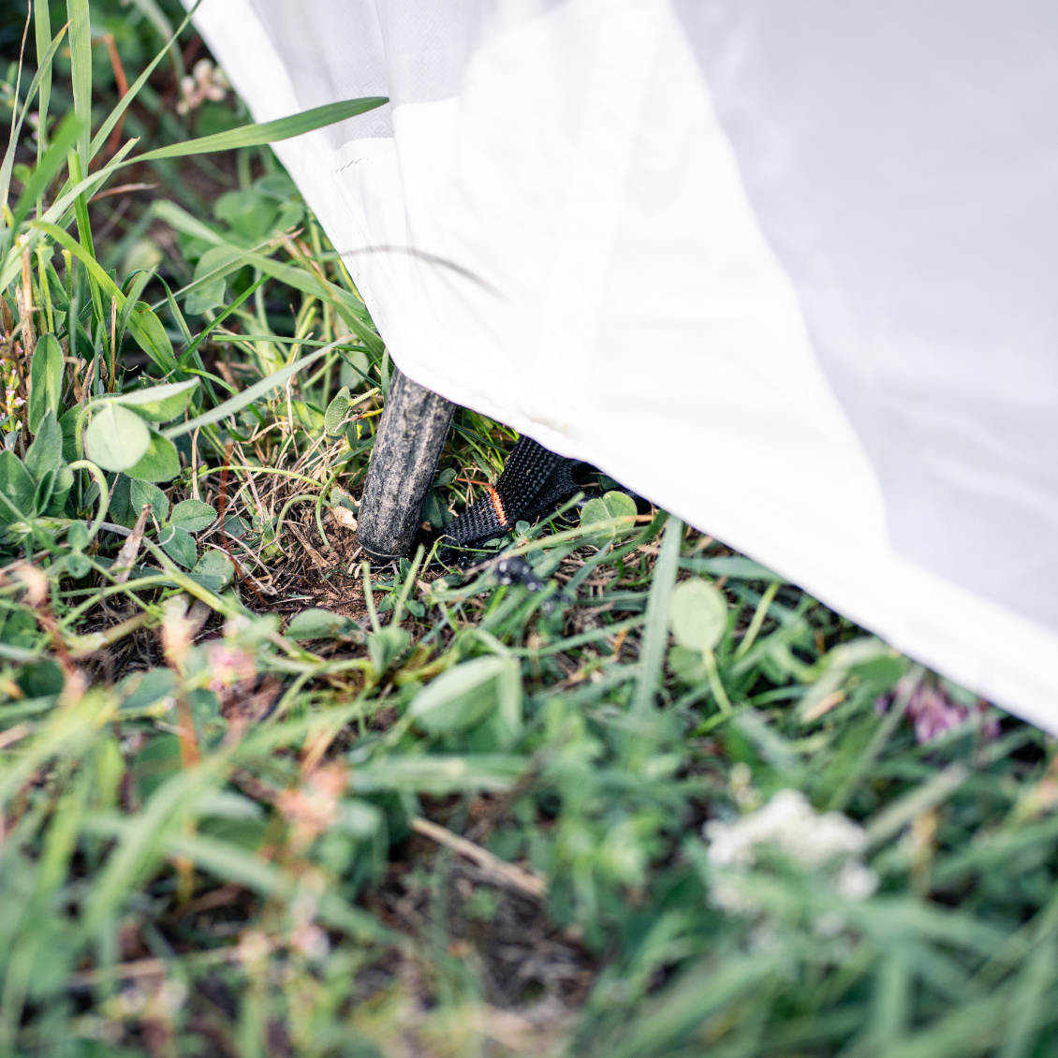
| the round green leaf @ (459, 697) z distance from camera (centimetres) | 24.8 |
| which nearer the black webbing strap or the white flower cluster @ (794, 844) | white flower cluster |
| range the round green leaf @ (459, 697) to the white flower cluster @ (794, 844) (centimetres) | 8.9 |
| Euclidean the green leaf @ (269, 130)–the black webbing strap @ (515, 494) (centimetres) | 14.1 |
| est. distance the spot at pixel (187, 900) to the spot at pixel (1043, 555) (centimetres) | 24.0 |
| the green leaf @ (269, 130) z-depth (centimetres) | 29.7 |
